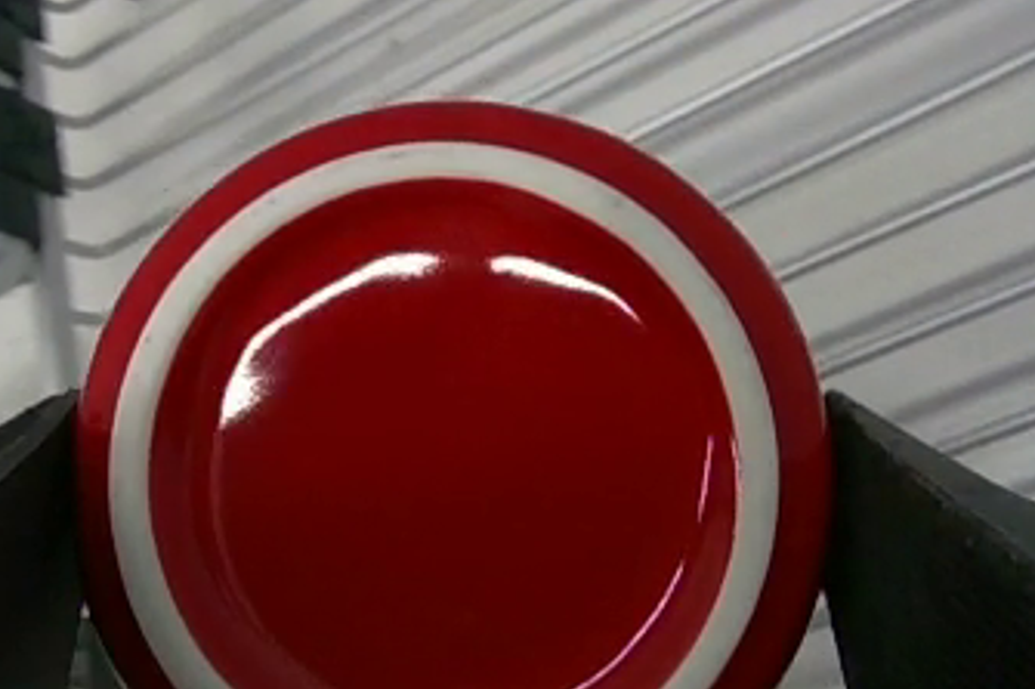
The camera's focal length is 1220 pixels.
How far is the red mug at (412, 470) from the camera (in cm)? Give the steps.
Real span ~ 7.8 cm
Endpoints: (121, 294), (771, 687)
Apparent span = sqrt((771 - 121)**2 + (687 - 294)**2) = 760 px
Depth = focal length * real span / apparent span = 1220 * 7.8 / 760 = 12.5 cm
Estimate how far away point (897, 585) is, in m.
0.12
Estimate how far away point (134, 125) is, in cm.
44.5
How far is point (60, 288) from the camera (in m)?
0.34
